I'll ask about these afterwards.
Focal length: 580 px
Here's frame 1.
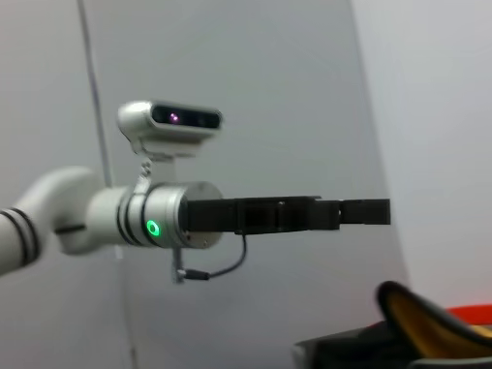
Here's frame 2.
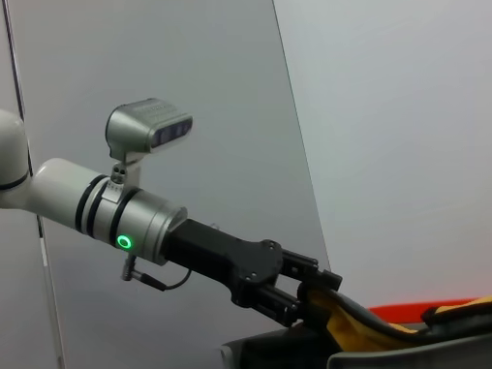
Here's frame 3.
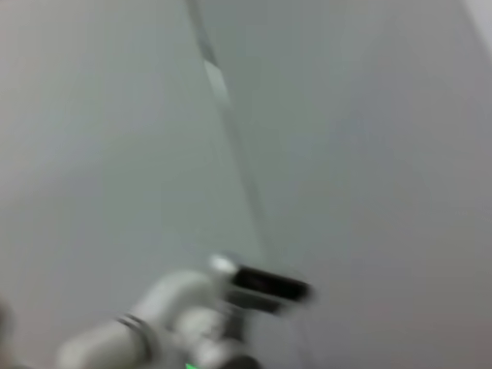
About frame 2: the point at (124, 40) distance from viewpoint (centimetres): 77.2
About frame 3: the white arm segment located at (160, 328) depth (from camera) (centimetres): 55.2
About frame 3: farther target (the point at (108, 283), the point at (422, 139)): point at (422, 139)
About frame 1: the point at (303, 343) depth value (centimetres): 67.2
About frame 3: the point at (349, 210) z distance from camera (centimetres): 73.4
